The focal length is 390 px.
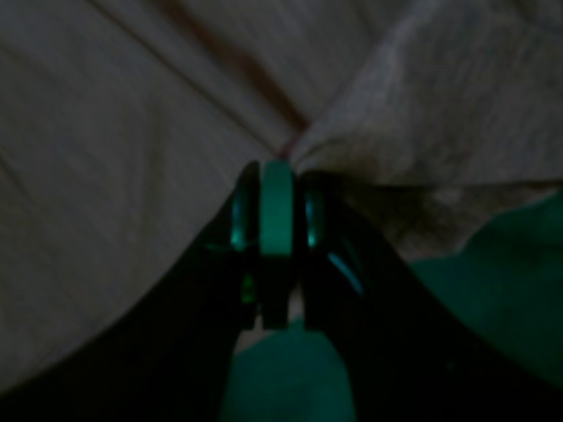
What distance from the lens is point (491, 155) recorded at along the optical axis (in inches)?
4.67

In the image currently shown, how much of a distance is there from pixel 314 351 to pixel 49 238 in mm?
139

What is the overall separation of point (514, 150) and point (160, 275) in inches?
5.95

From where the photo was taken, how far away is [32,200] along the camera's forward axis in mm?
184

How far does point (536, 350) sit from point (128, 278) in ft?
0.581

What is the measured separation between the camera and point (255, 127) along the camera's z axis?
0.469 feet

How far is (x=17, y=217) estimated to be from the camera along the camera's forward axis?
19.1cm

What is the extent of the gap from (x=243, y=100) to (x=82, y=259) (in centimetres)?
11.6

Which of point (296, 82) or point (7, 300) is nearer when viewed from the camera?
point (296, 82)

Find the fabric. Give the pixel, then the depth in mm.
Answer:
(49, 143), 170 mm

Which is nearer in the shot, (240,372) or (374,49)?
(374,49)

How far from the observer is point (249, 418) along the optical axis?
20.2 cm

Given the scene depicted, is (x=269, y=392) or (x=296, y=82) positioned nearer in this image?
(x=296, y=82)

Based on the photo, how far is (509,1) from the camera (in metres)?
0.107

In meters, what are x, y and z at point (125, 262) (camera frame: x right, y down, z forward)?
(-0.074, 0.025, 0.183)

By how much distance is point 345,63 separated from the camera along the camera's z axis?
12.7cm

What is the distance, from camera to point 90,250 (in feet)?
0.611

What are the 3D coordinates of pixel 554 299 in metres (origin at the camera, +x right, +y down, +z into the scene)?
(0.099, 0.032, 0.136)
